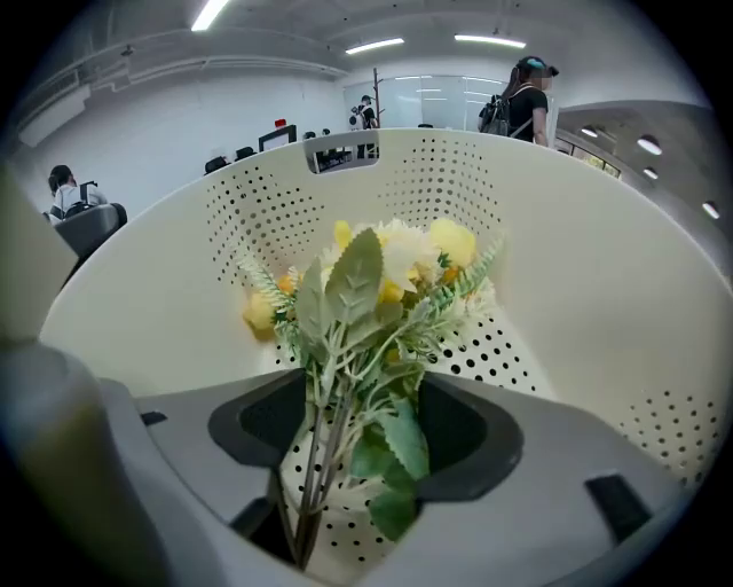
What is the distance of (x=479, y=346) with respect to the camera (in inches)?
4.86

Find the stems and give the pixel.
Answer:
(332,440)

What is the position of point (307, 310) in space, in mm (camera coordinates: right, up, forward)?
(-28, -11, 83)

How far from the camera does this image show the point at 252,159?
0.124m

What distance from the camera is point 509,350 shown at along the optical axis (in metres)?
0.117

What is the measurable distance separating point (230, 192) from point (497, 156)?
24.0 cm

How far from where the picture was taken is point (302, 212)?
0.168m

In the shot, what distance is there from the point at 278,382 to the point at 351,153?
5.612 meters

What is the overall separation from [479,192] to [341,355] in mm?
181

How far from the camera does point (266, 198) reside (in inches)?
5.89

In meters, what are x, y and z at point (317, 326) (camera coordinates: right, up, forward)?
(-0.023, -0.019, 0.083)

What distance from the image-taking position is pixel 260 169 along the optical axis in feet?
0.431

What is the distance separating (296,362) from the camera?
0.140m

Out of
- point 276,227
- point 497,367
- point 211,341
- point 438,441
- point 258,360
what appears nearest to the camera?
point 438,441

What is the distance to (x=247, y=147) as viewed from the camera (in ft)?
7.871

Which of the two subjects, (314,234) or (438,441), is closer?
(438,441)

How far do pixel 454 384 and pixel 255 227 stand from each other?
0.691 feet
